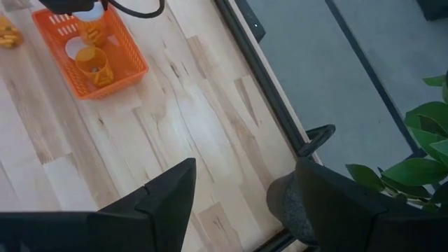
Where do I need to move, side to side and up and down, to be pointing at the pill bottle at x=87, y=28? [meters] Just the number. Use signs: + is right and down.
(-0.239, -0.079)
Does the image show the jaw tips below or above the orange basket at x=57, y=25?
below
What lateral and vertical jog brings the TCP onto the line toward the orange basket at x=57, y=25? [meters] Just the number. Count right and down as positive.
(-0.281, -0.082)
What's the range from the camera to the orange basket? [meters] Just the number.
0.361
